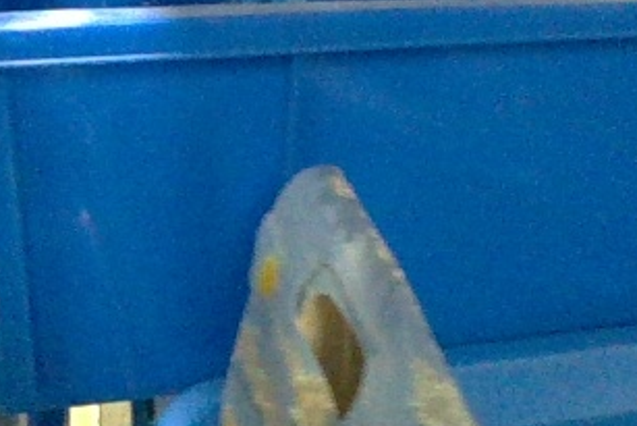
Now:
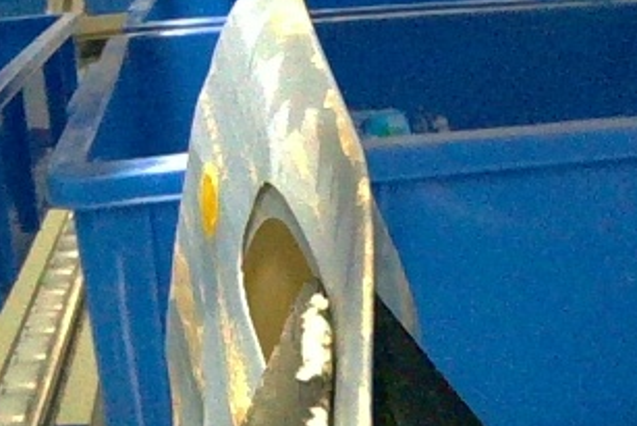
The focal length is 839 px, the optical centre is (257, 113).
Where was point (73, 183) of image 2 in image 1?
out of view
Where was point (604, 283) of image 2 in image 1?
[527, 178]
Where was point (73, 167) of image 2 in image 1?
out of view
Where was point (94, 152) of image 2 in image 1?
out of view
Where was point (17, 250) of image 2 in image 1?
out of view
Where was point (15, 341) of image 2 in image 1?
out of view
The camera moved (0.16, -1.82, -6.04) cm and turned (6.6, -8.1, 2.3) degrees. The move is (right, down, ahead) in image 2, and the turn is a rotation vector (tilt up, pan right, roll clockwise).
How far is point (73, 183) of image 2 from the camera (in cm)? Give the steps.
In image 1: out of view, so can't triangulate
Estimated depth ≈ 33.4 cm
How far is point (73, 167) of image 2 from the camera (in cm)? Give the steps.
In image 1: out of view, so can't triangulate
Estimated depth ≈ 34.8 cm
